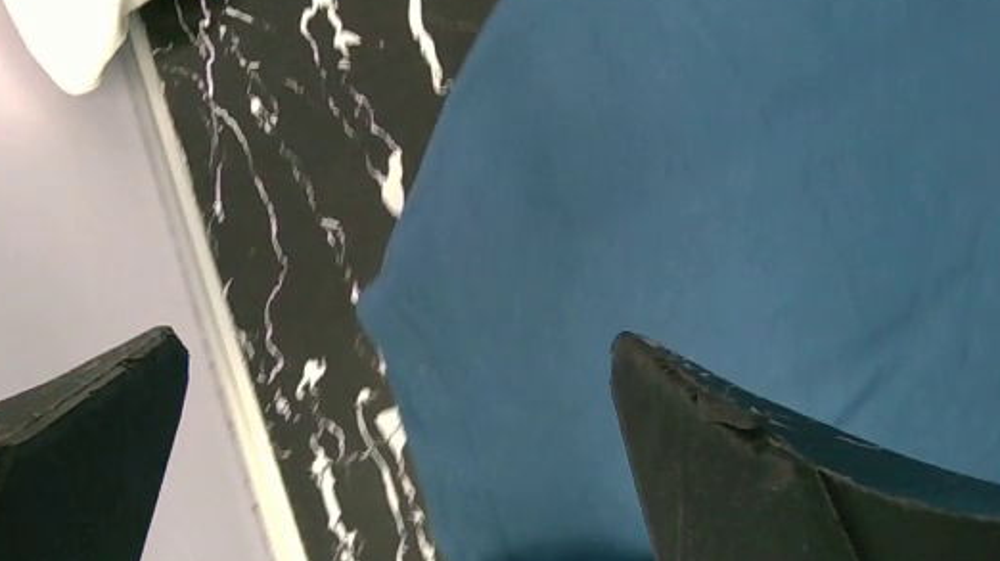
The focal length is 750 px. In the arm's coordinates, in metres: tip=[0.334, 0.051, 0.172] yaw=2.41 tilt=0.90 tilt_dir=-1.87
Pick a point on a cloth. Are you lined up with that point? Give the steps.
Cloth: pixel (725, 136)
Where the gripper would land if lowered straight down: (591, 278)
Gap right in the picture: about 0.047 m
Gap up in the picture: about 0.054 m
Picture right, in the arm's axes = (cos(yaw), sin(yaw)) = (cos(2.41), sin(2.41)) = (-0.744, 0.668)
Picture up, in the arm's axes = (-sin(yaw), cos(yaw)) = (-0.668, -0.744)
Move = gap right * picture right + gap up * picture up = 0.047 * (-0.744, 0.668) + 0.054 * (-0.668, -0.744) = (-0.071, -0.009) m
Target = tip + move = (0.334, 0.051) + (-0.071, -0.009) = (0.263, 0.042) m
Length of the move = sqrt((-0.071)^2 + (-0.009)^2) = 0.072 m
Lined up (within 0.02 m)? 0.072 >= 0.02, so no
